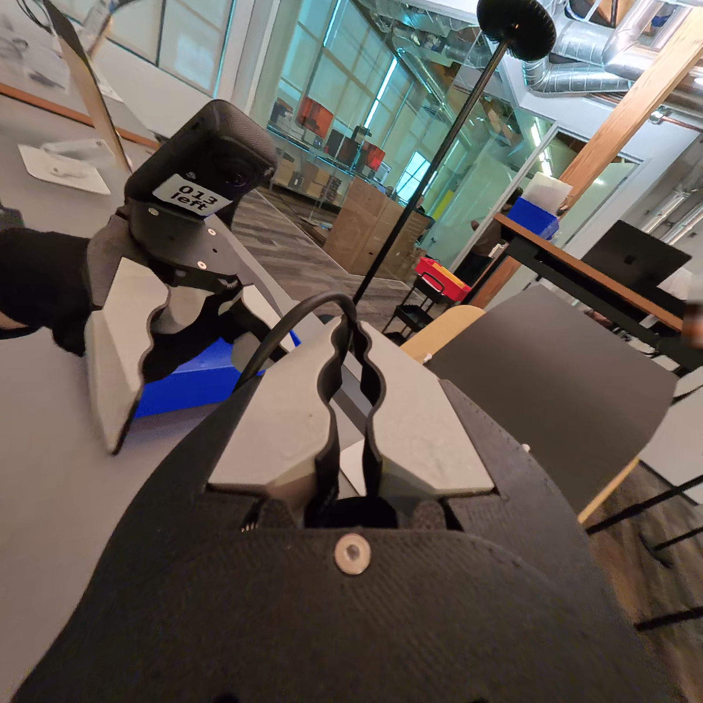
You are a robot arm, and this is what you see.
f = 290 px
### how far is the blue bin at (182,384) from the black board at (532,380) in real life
about 1.7 feet

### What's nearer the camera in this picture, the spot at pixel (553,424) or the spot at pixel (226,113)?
the spot at pixel (226,113)

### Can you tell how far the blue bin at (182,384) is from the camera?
about 1.3 feet

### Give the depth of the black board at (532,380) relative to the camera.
about 1.5 feet

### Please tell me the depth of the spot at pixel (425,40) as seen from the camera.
about 13.3 feet

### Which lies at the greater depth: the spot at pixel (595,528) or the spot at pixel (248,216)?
the spot at pixel (248,216)

